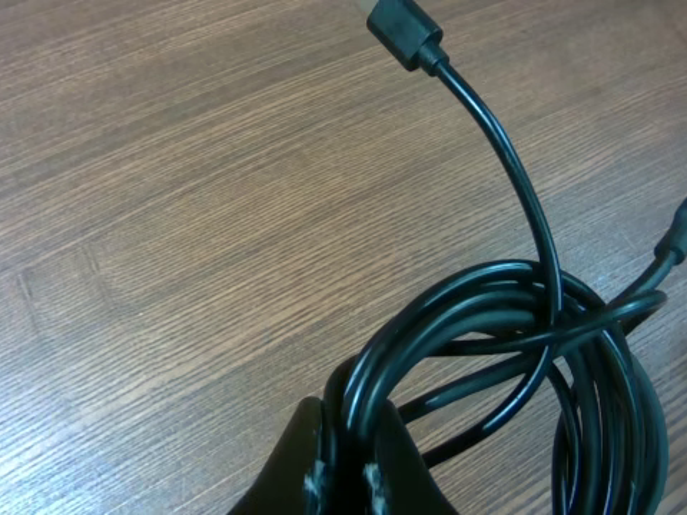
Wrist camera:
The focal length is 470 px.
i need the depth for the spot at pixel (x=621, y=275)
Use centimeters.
27.7 centimeters
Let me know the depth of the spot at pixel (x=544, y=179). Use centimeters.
29.6 centimeters
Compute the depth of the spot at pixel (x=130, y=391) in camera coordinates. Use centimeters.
23.5 centimeters
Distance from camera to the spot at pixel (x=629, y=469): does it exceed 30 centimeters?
no
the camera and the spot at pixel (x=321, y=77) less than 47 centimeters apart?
yes
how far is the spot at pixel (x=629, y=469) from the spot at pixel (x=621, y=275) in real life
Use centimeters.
18.3 centimeters
